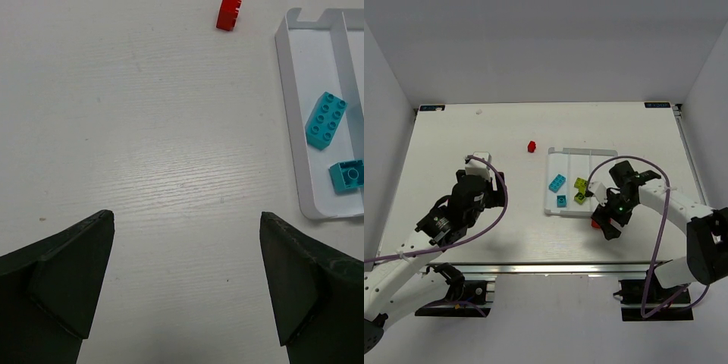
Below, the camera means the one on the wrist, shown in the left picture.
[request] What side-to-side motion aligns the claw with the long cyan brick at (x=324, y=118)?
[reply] Looks like 0.156 m to the right.
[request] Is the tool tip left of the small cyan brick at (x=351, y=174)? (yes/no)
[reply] yes
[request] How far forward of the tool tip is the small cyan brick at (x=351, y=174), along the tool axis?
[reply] Approx. 0.150 m.
